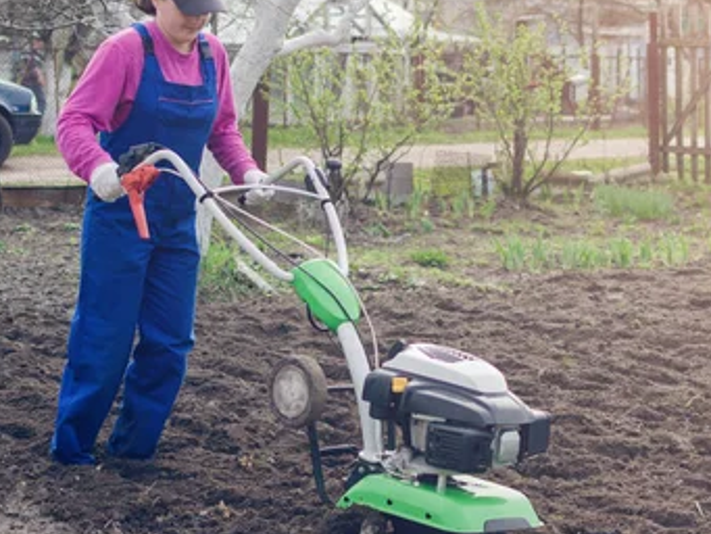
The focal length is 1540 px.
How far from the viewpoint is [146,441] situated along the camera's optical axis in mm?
5211

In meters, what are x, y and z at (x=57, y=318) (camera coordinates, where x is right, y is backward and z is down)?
(-1.45, -7.47, 0.25)

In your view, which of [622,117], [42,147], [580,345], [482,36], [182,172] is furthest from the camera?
[622,117]

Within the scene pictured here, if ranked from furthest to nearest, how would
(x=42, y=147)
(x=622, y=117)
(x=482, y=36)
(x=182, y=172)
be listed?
(x=622, y=117) > (x=42, y=147) > (x=482, y=36) > (x=182, y=172)

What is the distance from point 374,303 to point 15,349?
6.86ft

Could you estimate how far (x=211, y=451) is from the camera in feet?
17.5

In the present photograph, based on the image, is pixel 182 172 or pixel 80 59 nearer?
pixel 182 172

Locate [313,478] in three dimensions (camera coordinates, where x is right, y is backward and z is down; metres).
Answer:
(-0.13, -4.94, 0.68)

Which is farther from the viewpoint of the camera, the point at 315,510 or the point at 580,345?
the point at 580,345

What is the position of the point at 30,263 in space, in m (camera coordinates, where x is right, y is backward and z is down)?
(-1.95, -9.25, -0.02)

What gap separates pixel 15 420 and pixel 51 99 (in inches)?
683

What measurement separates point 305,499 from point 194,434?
3.00 ft

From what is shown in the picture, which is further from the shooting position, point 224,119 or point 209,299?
point 209,299

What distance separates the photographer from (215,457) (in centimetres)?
524

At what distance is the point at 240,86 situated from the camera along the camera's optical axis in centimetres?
829

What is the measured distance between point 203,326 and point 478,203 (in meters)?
6.00

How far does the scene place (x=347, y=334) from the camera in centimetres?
429

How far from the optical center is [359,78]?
12.2 metres

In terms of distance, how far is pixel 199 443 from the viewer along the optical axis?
546 centimetres

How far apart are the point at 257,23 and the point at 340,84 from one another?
3950 mm

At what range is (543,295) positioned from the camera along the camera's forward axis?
849cm

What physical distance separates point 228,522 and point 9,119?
11435mm

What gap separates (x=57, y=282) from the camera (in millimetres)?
8596
